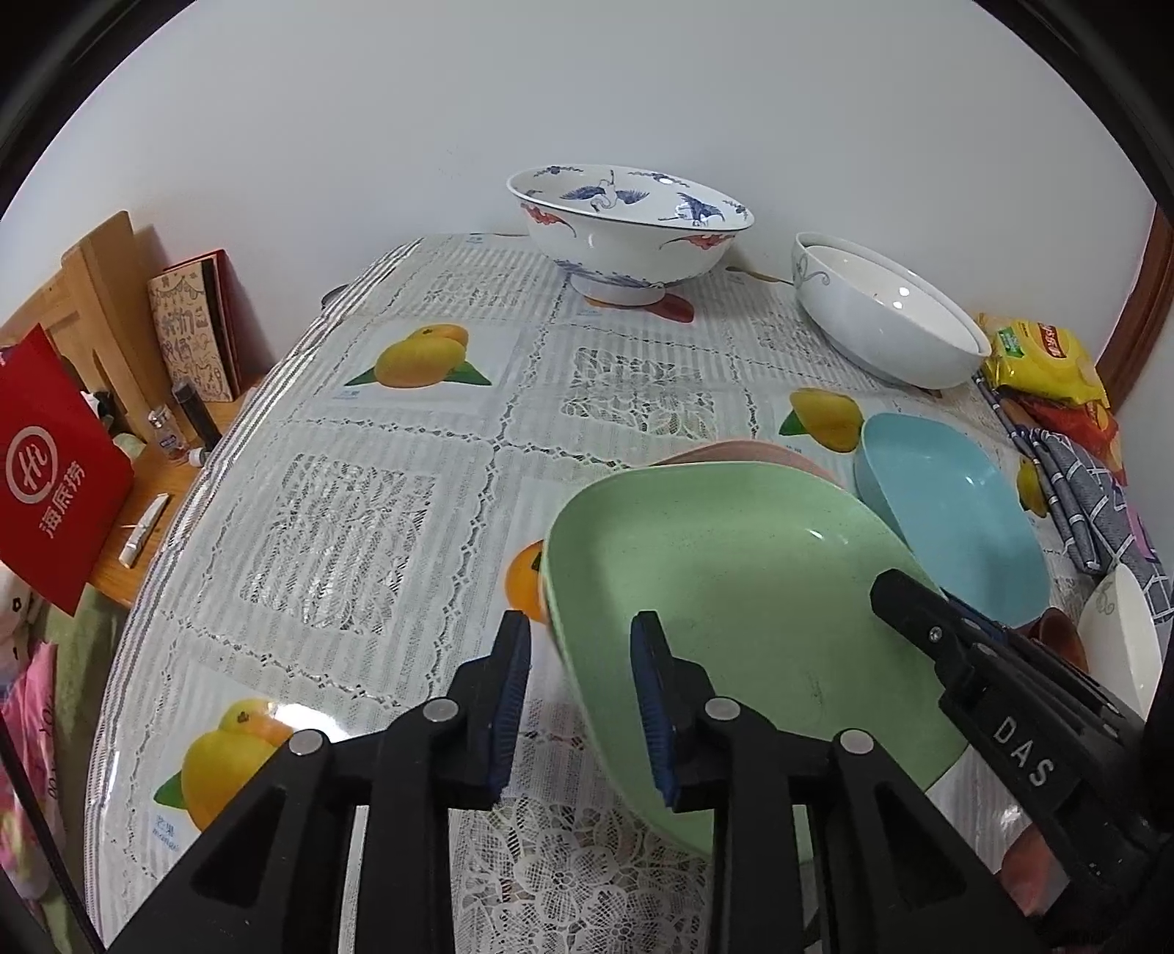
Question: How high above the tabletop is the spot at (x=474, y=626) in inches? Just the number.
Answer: 0.0

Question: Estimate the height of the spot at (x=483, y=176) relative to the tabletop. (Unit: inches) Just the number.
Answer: 2.4

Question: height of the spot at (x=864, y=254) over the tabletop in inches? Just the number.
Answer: 2.4

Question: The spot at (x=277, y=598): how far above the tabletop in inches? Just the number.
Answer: 0.0

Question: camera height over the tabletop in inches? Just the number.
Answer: 6.1

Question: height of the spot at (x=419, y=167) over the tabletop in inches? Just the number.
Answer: 3.0

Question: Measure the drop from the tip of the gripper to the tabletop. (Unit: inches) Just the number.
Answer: 1.1

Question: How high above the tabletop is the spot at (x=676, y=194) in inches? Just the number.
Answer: 2.6

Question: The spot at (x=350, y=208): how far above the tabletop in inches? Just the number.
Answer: 1.5

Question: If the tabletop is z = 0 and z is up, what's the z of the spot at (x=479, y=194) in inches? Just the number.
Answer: 1.7

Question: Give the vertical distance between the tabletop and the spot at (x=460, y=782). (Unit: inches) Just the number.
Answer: 3.0

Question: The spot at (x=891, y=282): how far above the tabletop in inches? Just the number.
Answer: 1.9

